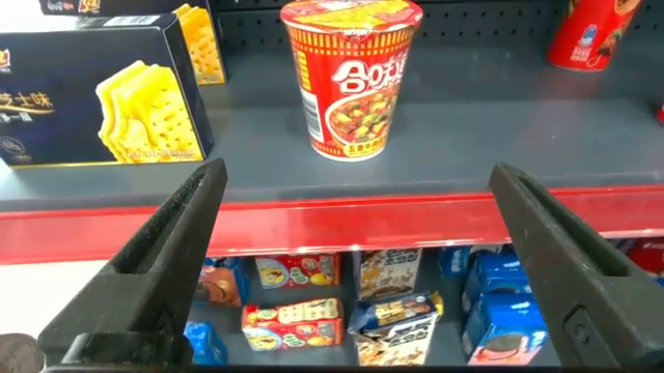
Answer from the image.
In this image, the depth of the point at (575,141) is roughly 28.9 cm.
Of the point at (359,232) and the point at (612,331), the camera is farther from the point at (359,232).
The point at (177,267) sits 8.7 cm from the camera.
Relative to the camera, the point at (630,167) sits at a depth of 25.9 cm.
